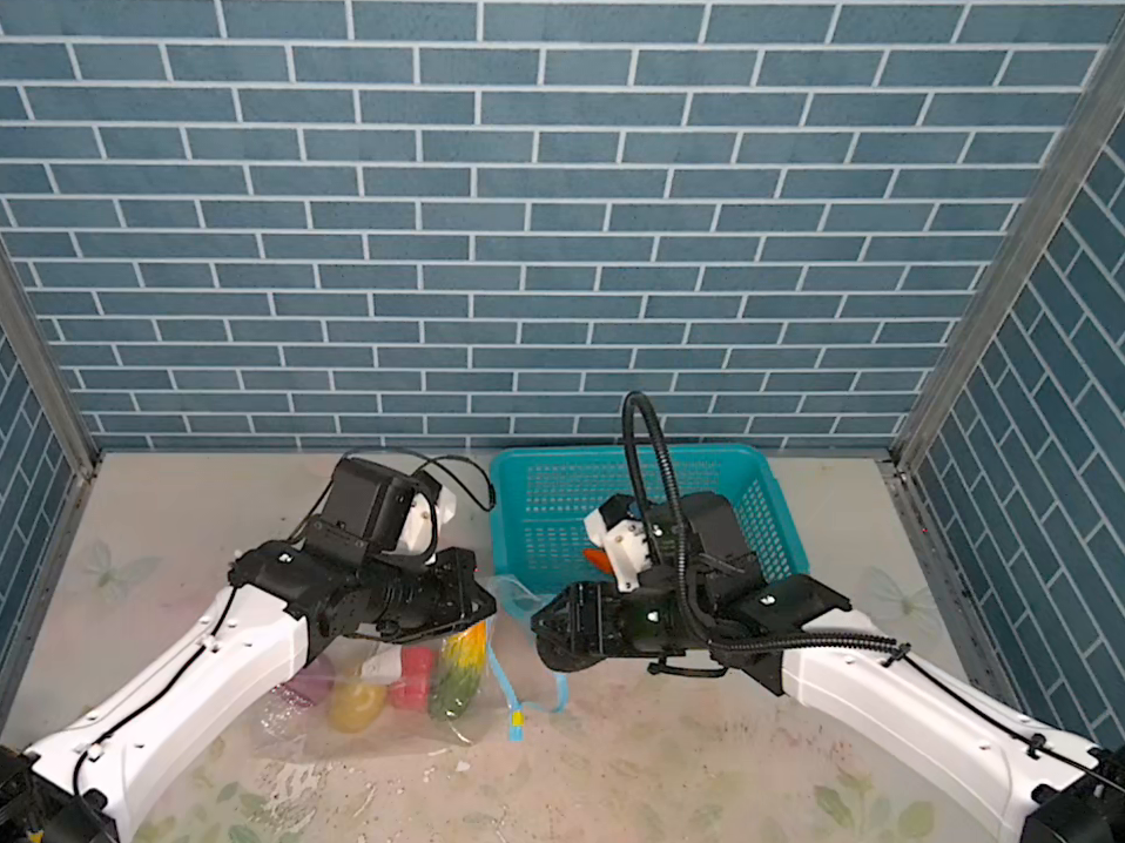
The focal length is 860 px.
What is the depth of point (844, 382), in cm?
118.3
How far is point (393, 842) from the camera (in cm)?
88.1
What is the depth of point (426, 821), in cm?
89.6
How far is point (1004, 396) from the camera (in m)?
1.067
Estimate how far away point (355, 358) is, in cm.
114.0
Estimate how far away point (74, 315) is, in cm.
108.9
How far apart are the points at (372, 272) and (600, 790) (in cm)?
65.4
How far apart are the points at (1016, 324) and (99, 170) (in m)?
1.079
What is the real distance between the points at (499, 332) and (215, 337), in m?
0.366
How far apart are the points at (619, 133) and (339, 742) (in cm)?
71.9
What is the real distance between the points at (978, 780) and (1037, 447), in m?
0.679
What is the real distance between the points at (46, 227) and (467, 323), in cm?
50.3
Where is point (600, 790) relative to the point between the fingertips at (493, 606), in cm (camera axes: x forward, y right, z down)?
10.8, 11.8, 20.6
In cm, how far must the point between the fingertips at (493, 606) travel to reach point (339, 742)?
26.2
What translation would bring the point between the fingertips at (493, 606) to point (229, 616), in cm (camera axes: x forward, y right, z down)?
-25.9, -17.9, -1.6
